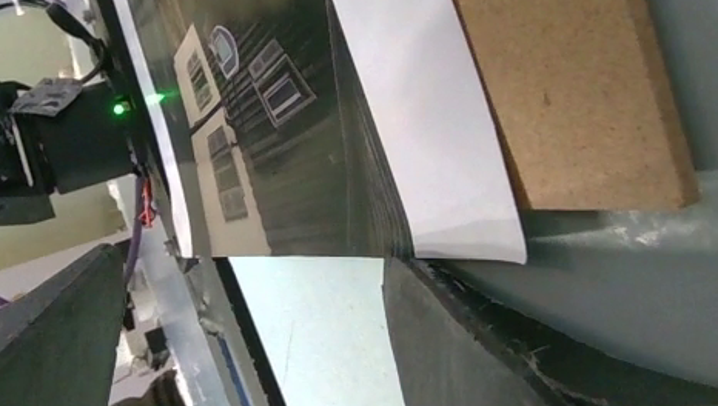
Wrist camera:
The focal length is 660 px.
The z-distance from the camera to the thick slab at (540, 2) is 8.6 centimeters.
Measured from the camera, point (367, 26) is 12.6 centimeters away.
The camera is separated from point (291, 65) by 16.7 centimeters.
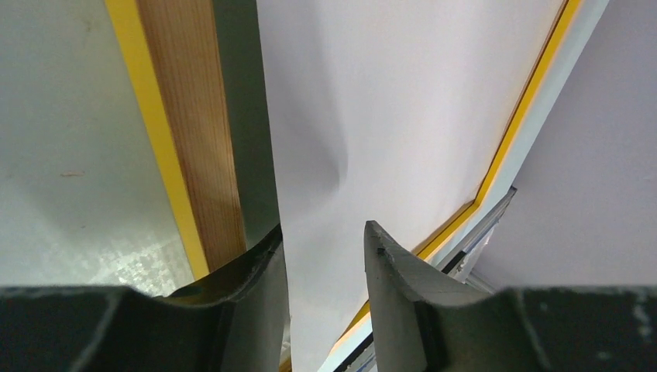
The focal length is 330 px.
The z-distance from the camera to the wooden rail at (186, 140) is 8.4 centimeters.
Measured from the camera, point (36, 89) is 6.9 centimeters away.
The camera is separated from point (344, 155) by 15.3 centimeters.
